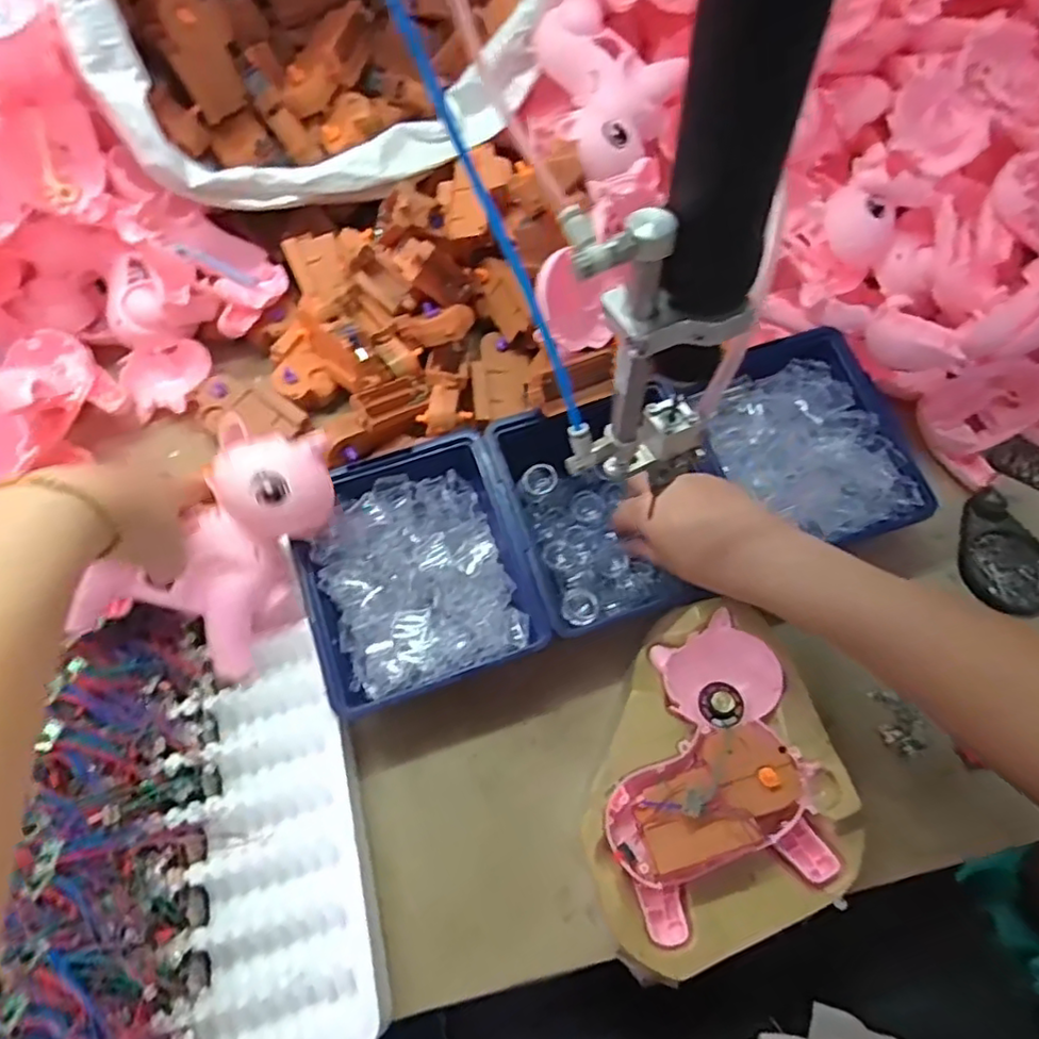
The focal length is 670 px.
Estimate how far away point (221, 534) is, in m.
0.372
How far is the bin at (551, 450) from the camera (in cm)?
49.2
